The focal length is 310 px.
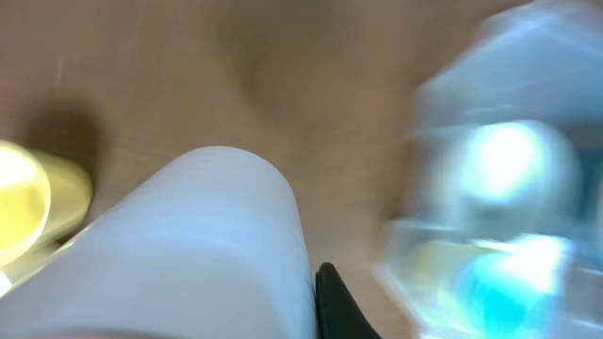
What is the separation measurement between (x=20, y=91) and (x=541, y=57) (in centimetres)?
57.1

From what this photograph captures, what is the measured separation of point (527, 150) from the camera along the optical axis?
32.3 centimetres

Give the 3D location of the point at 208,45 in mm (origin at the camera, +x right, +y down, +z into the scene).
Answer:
(-98, -128, 313)

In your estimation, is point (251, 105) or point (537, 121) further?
point (537, 121)

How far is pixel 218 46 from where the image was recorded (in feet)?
1.034

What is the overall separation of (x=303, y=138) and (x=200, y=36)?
0.150 meters

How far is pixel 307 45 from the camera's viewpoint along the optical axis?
0.331 metres

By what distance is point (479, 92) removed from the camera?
36.0cm

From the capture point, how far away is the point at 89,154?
0.296m

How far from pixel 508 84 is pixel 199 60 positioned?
0.358 metres

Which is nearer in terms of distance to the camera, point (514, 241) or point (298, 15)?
point (298, 15)

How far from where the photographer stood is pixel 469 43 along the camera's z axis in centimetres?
36.2

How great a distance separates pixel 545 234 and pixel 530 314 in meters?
0.164

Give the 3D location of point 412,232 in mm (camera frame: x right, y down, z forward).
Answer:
(124, 71, 348)

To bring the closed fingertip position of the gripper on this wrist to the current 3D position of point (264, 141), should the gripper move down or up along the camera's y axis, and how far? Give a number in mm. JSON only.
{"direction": "up", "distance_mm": 64}

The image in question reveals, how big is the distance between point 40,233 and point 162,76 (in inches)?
6.77

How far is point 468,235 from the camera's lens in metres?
0.360

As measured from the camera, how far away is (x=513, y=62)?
14.49 inches

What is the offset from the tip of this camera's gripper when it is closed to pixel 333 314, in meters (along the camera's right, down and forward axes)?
(0.007, -0.004, -0.033)

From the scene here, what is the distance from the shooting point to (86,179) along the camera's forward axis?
11.17 inches

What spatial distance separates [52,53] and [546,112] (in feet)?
1.796

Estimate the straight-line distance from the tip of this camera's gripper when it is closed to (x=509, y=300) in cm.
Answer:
24.2

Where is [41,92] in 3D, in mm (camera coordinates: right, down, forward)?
(-249, -74, 288)

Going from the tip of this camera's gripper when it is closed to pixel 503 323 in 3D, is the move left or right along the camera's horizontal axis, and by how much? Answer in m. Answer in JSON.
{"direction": "right", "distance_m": 0.165}

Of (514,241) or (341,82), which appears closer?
(341,82)
